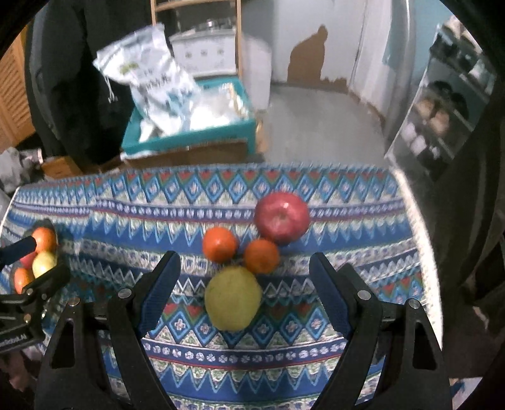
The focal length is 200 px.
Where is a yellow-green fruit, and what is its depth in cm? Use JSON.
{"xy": [234, 292], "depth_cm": 18.4}
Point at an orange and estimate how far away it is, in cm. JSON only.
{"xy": [262, 258], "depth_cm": 22.4}
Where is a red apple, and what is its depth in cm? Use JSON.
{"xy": [281, 214], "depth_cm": 23.1}
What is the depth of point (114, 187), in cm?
28.8
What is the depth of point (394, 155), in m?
0.836
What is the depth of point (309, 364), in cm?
17.2
